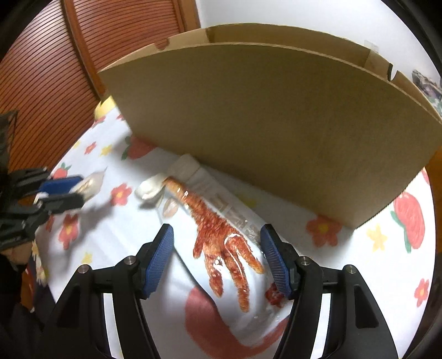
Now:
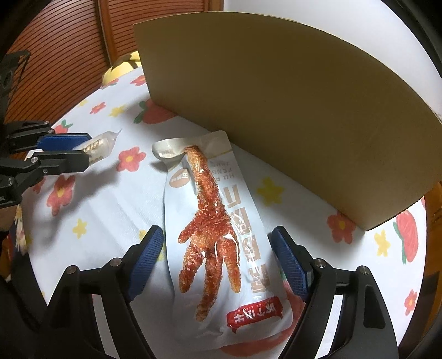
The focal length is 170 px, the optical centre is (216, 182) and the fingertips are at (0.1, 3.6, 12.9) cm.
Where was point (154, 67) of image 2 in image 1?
[129, 104]
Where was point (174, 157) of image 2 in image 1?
[157, 194]
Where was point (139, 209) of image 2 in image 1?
[131, 237]
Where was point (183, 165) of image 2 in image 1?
[167, 196]
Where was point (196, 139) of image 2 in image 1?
[169, 169]
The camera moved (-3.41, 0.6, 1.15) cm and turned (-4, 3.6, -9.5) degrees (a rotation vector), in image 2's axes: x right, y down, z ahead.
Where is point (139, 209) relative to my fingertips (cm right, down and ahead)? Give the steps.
In image 1: (131, 237)
Lens distortion: too large to triangulate
Estimated depth ≈ 12.8 cm
Right of the camera ≈ -6.3 cm
Down from the camera ≈ 2.1 cm
From the fingertips = (right, down, depth) - fingertips = (-6.3, 2.1, 12.8) - (0.1, 3.6, 12.9) = (-6.4, -1.5, -0.1) cm
Would the fingertips close on that exact spot? no
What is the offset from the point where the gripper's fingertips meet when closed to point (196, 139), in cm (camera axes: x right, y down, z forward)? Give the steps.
In image 1: (169, 169)
Lens distortion: small
With the camera's turn undone = (169, 169) rotated by (4, -3.6, 9.5) degrees = (161, 148)
Parallax in x = 161 - 196 = -35 px
Pixels from centre = 161 - 216 = -55 px
Depth = (focal length × move right - pixels from centre × move ahead) / parallax = (170 × (-3.41) - (-55) × 1.15) / (-35) = (-579.7 - (-63.25)) / (-35) = -516.45 / (-35) = 14.8 cm
Right of the camera ≈ -1.8 cm
Down from the camera ≈ -3.9 cm
From the fingertips = (right, down, depth) - fingertips = (-1.8, -3.9, 14.8) - (0.1, 3.6, 12.9) = (-1.9, -7.5, 1.9) cm
Would the fingertips close on that exact spot? no
